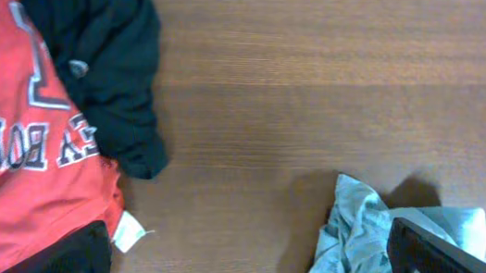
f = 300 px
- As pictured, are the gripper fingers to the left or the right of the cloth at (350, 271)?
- left
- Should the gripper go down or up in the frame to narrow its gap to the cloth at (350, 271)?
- down
